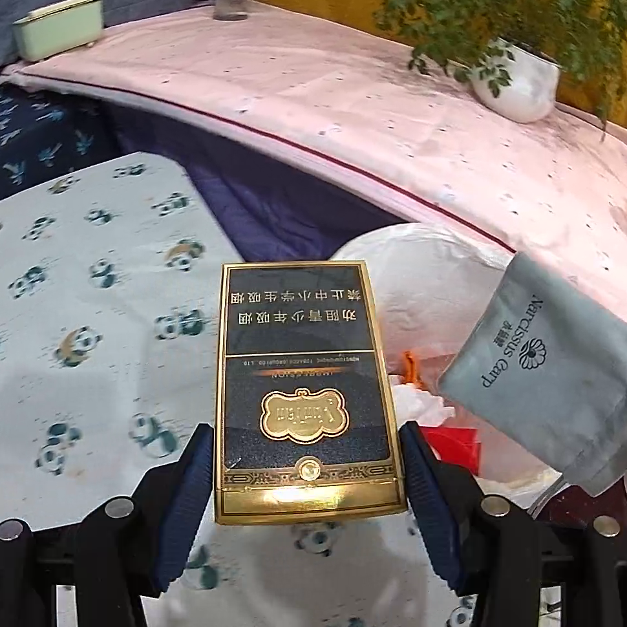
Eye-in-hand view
[request] When the grey fabric drawstring pouch is pulled away from the black-and-gold cigarette pack, which side of the grey fabric drawstring pouch goes first, left or right?
[reply] right
[request] Of the black-and-gold cigarette pack and the grey fabric drawstring pouch, how many sit further left in the photo than the grey fabric drawstring pouch: one or none?
[reply] one
